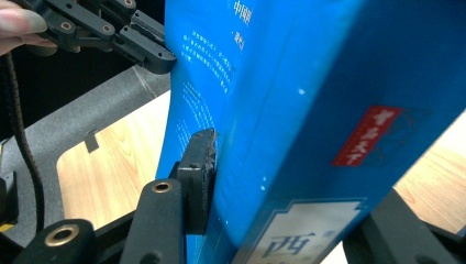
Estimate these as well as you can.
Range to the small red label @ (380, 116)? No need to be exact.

~0.04 meters

